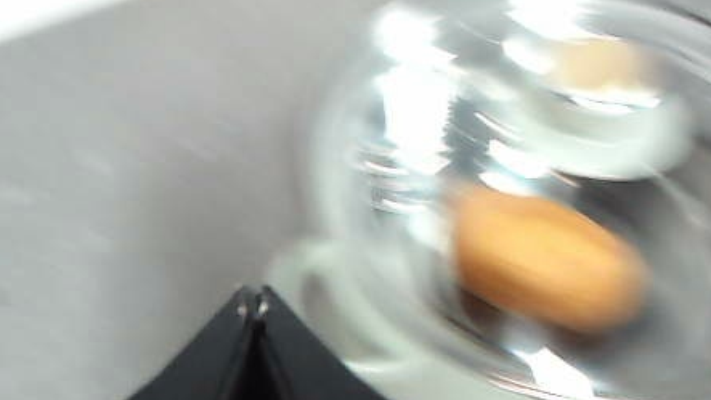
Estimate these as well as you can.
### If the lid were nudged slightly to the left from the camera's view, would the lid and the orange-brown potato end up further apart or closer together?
further apart

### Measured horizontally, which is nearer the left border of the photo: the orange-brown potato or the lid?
the lid

